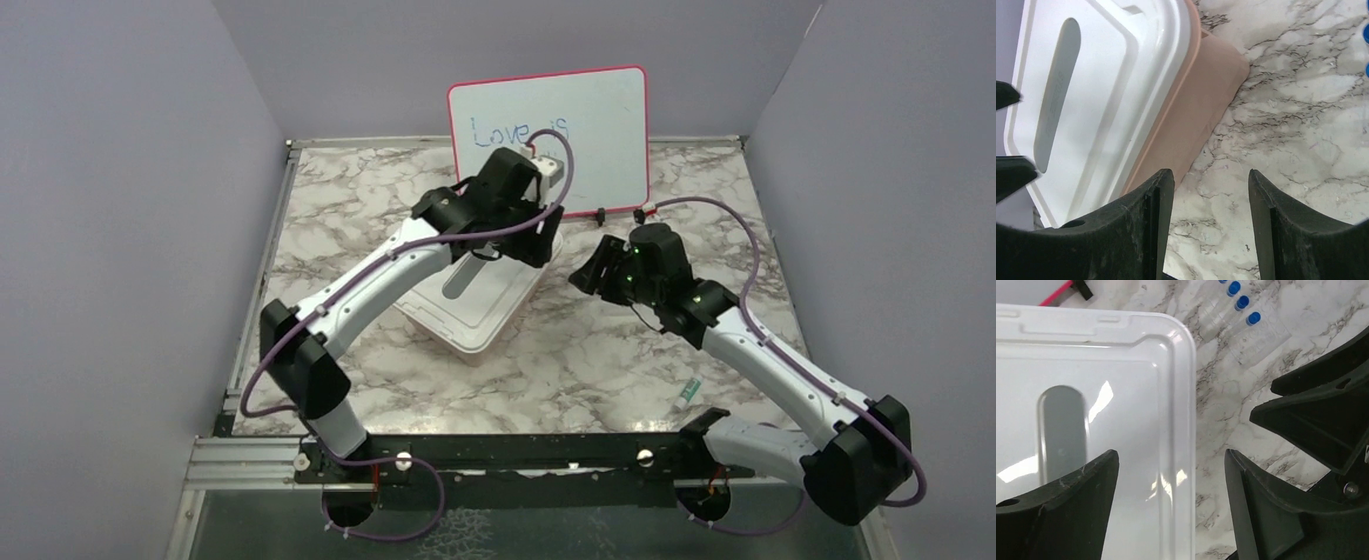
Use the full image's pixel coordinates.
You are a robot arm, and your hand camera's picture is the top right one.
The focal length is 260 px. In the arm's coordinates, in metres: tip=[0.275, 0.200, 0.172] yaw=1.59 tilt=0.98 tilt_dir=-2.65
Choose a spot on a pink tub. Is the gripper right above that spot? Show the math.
Pink tub: at (1203, 99)
Where the gripper would land: (1296, 154)
Gap right in the picture ≈ -0.063 m
Gap up in the picture ≈ 0.056 m
Picture right, in the arm's axes = (cos(yaw), sin(yaw)) = (cos(1.59), sin(1.59)) = (-0.019, 1.000)
Picture up, in the arm's axes = (-sin(yaw), cos(yaw)) = (-1.000, -0.019)
Move = gap right * picture right + gap up * picture up = -0.063 * (-0.019, 1.000) + 0.056 * (-1.000, -0.019) = (-0.055, -0.064) m
Target = tip + move = (0.275, 0.200) + (-0.055, -0.064) = (0.220, 0.136) m
Distance to move = sqrt((-0.055)^2 + (-0.064)^2) = 0.084 m
Lined up (within 0.02 m)? 0.084 >= 0.02, so no
